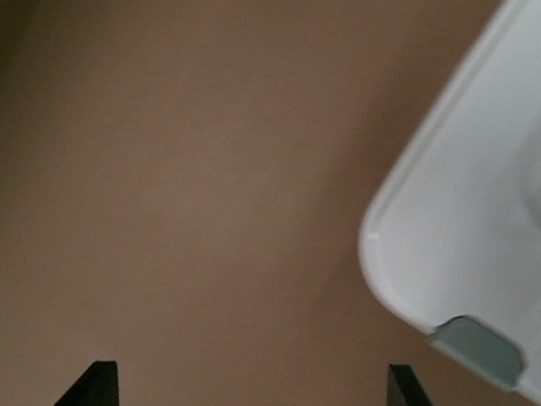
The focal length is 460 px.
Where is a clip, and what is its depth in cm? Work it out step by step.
Position in the image: (480, 347)
Edges: (443, 324), (521, 374)
Size in pixels = sqrt((521 - 443)^2 + (374 - 324)^2) = 93 px
Actual size ≈ 6.4 cm
Distance from the camera = focal length * actual size / size in pixels = 460 * 6.4 / 93 = 31.7 cm
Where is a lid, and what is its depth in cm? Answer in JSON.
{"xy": [492, 198], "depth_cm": 30.1}
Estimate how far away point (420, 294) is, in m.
0.318
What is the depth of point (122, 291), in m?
0.355
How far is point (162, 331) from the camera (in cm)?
35.7
